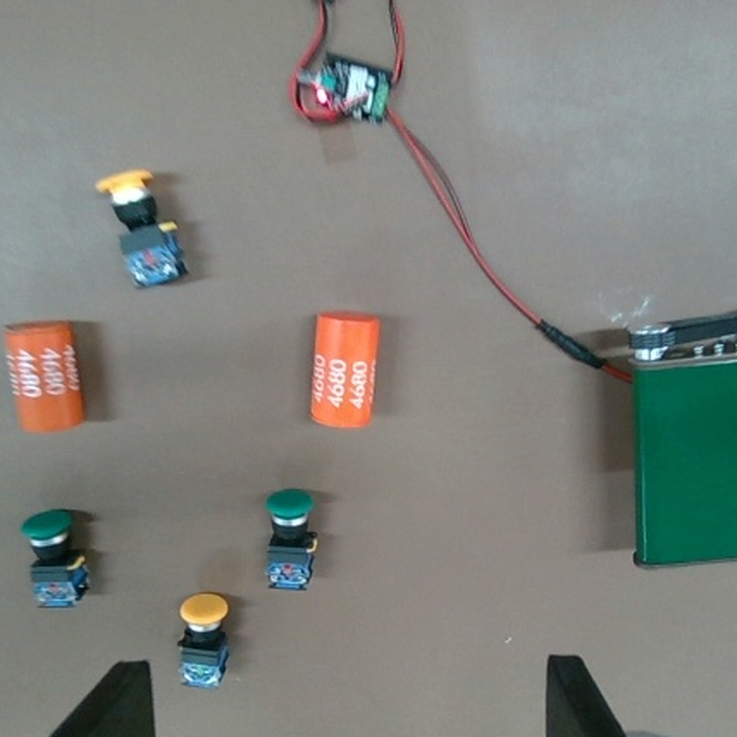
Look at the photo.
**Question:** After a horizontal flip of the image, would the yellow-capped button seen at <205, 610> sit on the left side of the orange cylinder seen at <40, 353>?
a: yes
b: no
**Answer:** a

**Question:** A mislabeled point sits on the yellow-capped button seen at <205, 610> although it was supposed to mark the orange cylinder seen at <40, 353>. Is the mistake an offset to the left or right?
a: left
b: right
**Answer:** b

